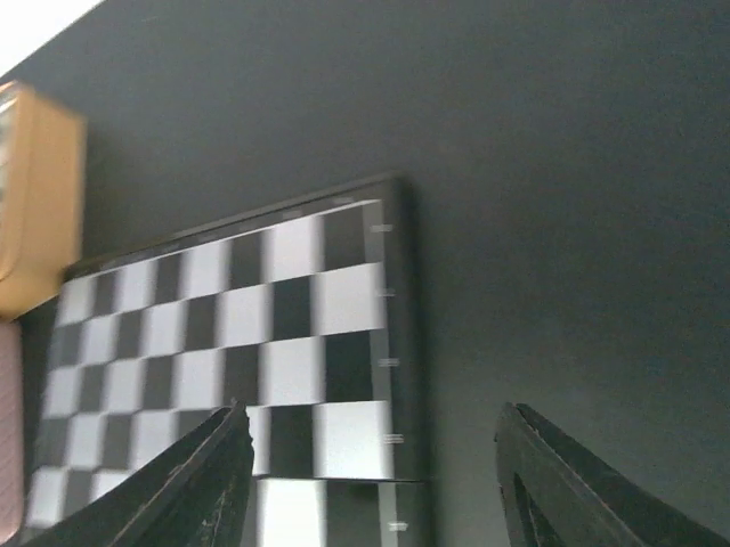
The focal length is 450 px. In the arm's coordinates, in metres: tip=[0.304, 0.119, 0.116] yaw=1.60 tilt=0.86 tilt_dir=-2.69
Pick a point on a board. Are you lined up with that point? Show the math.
Board: pixel (275, 308)
Going straight down, the gripper lands at: (483, 423)
Error right in the picture ≈ -0.098 m
Error up in the picture ≈ 0.058 m
Picture right, in the arm's axes = (cos(yaw), sin(yaw)) = (cos(1.60), sin(1.60)) = (-0.029, 1.000)
Picture up, in the arm's axes = (-sin(yaw), cos(yaw)) = (-1.000, -0.029)
Move = error right · picture right + error up · picture up = -0.098 · (-0.029, 1.000) + 0.058 · (-1.000, -0.029) = (-0.055, -0.100) m
Target = tip + move = (0.304, 0.119) + (-0.055, -0.100) = (0.249, 0.019) m
Length of the move = √((-0.055)² + (-0.100)²) = 0.114 m
Lined up (within 0.02 m)? 0.114 ≥ 0.02, so no
